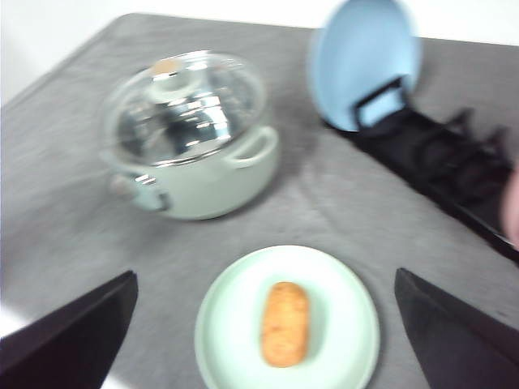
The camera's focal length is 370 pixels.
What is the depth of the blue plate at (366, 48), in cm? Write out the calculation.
Physical size: about 18.7 cm
Edge pixels: (313, 95), (409, 22)
Size in pixels = sqrt((409 - 313)^2 + (95 - 22)^2) = 121 px
Distance = focal length * physical size / size in pixels = 370 * 18.7 / 121 = 57.2 cm
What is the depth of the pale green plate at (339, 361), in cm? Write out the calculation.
Physical size: about 20.2 cm
Edge pixels: (198, 317), (376, 317)
Size in pixels = 376 - 198 = 178 px
Distance = focal length * physical size / size in pixels = 370 * 20.2 / 178 = 42.0 cm
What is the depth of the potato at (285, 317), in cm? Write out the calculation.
Physical size: about 8.6 cm
Edge pixels: (285, 282), (285, 366)
Size in pixels = 366 - 282 = 84 px
Distance = focal length * physical size / size in pixels = 370 * 8.6 / 84 = 37.9 cm
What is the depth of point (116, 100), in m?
0.547
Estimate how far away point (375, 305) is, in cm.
43.0
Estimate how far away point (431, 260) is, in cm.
45.6
